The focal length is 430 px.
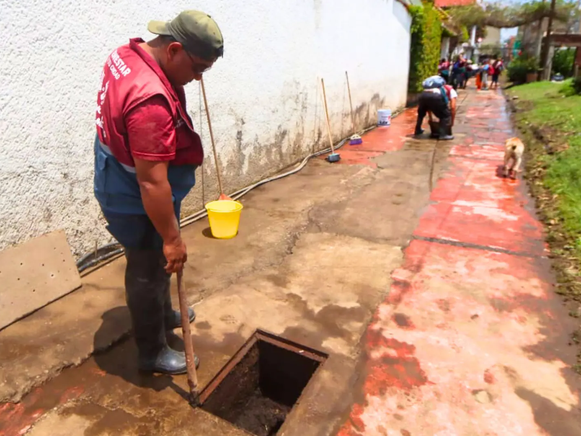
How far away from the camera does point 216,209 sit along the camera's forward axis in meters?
3.97

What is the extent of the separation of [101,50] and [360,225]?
281 cm

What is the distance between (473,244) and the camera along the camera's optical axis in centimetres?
399

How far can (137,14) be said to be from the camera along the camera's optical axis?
11.6 ft

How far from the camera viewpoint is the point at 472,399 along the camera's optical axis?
7.30ft

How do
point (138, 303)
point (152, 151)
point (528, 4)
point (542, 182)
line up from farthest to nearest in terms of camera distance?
point (528, 4) → point (542, 182) → point (138, 303) → point (152, 151)

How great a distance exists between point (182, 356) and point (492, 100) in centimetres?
1715

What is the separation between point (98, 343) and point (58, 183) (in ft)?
4.10

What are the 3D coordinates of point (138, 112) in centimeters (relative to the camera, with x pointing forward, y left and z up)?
(164, 58, 40)

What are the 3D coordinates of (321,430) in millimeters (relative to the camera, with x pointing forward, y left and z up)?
(2065, -151, -1032)

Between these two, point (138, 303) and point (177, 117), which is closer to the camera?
point (177, 117)

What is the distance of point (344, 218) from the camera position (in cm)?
464

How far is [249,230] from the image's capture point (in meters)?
4.30

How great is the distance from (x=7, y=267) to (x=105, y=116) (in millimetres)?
1622

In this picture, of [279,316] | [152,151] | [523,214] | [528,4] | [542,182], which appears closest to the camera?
[152,151]

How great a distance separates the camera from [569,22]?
22757 mm

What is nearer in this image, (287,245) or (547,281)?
(547,281)

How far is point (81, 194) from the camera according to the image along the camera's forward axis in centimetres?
332

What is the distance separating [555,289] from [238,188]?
11.6 ft

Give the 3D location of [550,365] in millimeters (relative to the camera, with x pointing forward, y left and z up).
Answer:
(2456, -1521, -864)

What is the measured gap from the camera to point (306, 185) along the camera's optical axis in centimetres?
579

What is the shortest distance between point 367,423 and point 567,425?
38.6 inches

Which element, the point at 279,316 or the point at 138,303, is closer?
the point at 138,303
